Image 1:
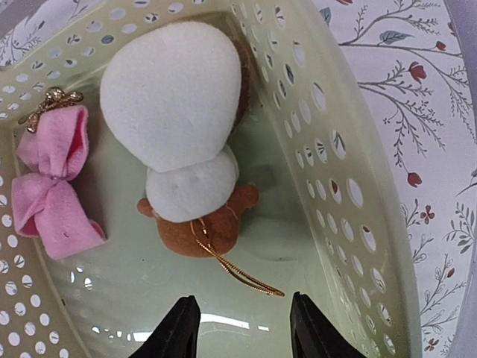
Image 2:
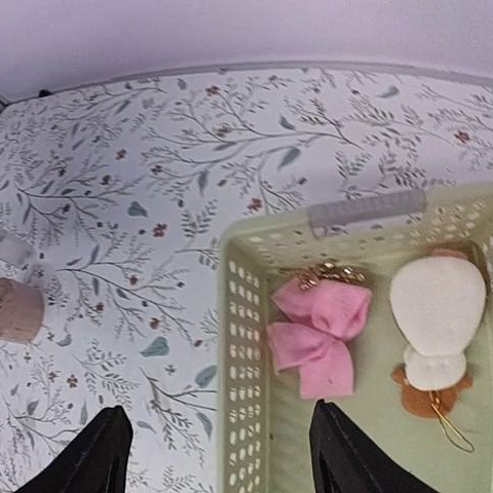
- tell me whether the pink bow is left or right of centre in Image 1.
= left
